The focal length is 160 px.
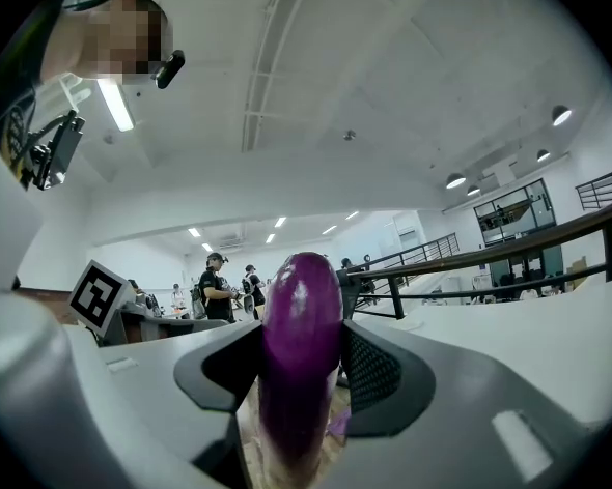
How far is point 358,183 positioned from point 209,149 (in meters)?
3.054

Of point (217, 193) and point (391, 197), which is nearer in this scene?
point (217, 193)

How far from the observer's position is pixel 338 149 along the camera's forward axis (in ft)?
10.263

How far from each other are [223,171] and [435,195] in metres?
6.746

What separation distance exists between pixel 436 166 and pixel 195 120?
586.2 cm

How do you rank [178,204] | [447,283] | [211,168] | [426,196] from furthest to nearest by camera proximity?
1. [447,283]
2. [426,196]
3. [211,168]
4. [178,204]

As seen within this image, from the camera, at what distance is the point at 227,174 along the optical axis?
2.300 m

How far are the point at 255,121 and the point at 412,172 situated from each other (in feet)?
14.495

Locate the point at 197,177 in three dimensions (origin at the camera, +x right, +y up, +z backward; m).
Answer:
(-1.738, 1.078, -2.119)

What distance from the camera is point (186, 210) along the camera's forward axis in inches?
77.28

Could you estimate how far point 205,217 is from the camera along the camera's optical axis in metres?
2.051

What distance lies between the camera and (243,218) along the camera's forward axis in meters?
2.282

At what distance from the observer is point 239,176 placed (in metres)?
2.362

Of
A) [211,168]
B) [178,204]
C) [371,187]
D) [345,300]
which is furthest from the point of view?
[371,187]

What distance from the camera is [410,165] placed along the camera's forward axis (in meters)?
3.620

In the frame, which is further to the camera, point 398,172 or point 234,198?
point 398,172

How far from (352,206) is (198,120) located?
3.097 metres

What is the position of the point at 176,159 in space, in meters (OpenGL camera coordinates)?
(-2.204, 1.468, -2.036)

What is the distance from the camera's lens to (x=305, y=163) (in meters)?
2.843

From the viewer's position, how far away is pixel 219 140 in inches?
83.47

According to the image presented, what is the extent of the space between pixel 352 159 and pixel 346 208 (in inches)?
51.59

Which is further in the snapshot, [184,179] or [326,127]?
[326,127]

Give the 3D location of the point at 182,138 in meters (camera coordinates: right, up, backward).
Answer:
(-1.994, 1.719, -1.847)
